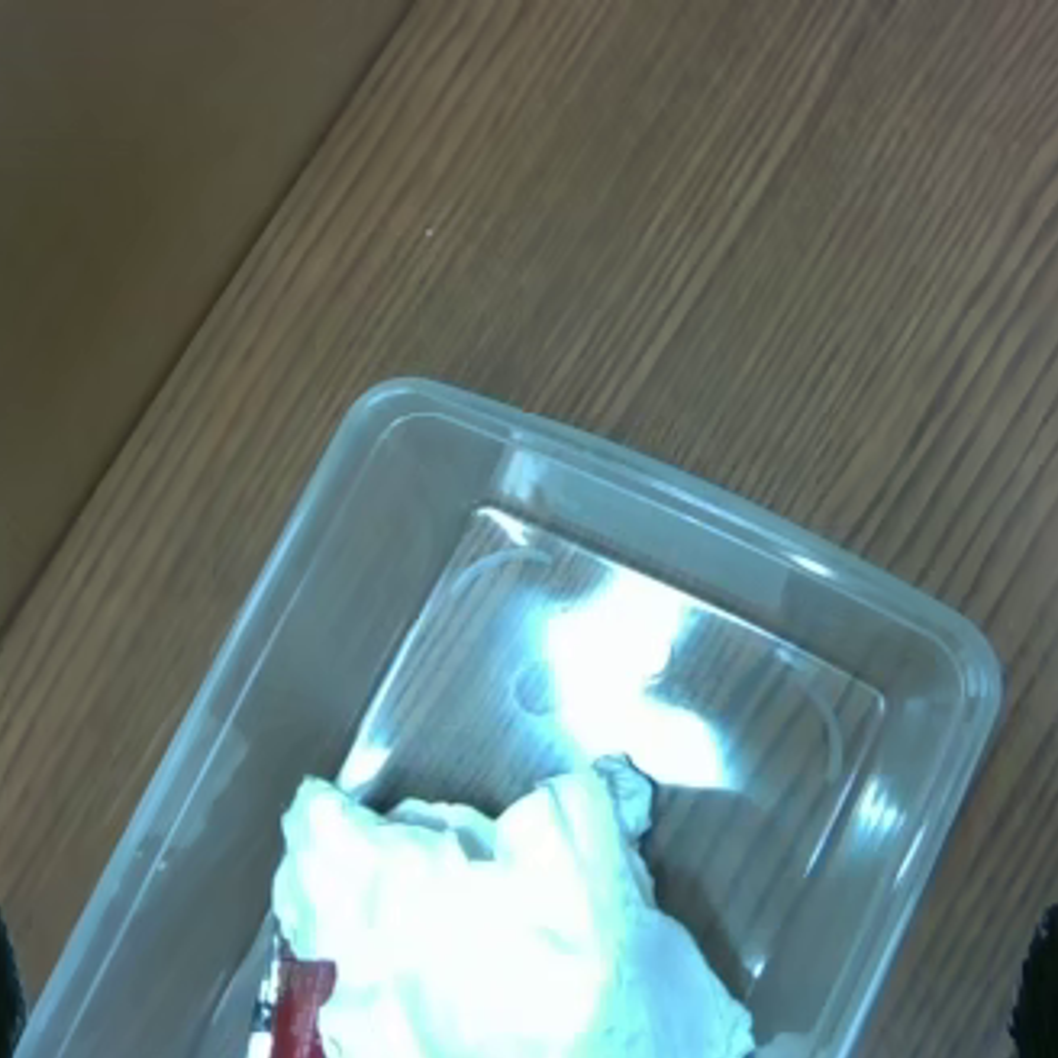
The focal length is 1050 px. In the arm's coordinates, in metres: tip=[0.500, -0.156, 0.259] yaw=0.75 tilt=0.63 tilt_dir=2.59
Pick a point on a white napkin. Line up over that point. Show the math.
White napkin: pixel (533, 1017)
Where the gripper would land: (671, 817)
Gap right in the image: about -0.040 m
Gap up in the image: about -0.057 m
Image right, in the arm's axes = (cos(yaw), sin(yaw)) = (cos(0.75), sin(0.75)) = (0.732, 0.682)
Image up, in the arm's axes = (-sin(yaw), cos(yaw)) = (-0.682, 0.732)
Move = gap right * image right + gap up * image up = -0.040 * (0.732, 0.682) + (-0.057) * (-0.682, 0.732) = (0.010, -0.069) m
New position = tip + move = (0.500, -0.156) + (0.010, -0.069) = (0.510, -0.225) m
Distance to move = sqrt(0.010^2 + (-0.069)^2) = 0.070 m
Lined up before moving (within 0.02 m)? 0.070 >= 0.02, so no
